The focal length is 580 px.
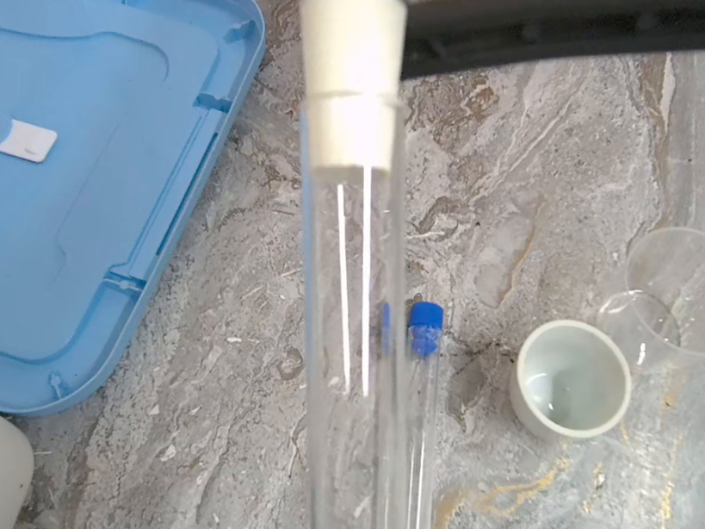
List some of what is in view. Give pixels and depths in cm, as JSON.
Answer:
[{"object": "white cap", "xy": [350, 74], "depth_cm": 7.8}]

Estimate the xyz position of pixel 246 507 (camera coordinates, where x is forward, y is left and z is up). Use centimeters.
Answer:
(23.7, 4.4, -9.6)

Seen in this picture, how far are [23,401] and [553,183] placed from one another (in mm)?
272

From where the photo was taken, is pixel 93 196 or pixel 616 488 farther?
pixel 93 196

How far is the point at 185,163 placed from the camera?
0.302 m

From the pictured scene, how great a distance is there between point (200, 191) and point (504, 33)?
220 millimetres

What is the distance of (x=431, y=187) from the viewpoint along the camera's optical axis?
30.6 cm

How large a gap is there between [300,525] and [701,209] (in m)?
0.251

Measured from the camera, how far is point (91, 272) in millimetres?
275

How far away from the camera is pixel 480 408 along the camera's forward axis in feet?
0.840

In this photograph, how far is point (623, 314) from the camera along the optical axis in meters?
0.277

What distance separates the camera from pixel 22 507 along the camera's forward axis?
0.772 feet

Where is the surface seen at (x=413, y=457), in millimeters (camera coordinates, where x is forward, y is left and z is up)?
(246, -26, -79)

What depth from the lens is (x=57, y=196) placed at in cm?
29.3

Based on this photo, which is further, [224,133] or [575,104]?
[575,104]

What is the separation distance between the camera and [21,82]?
1.059ft
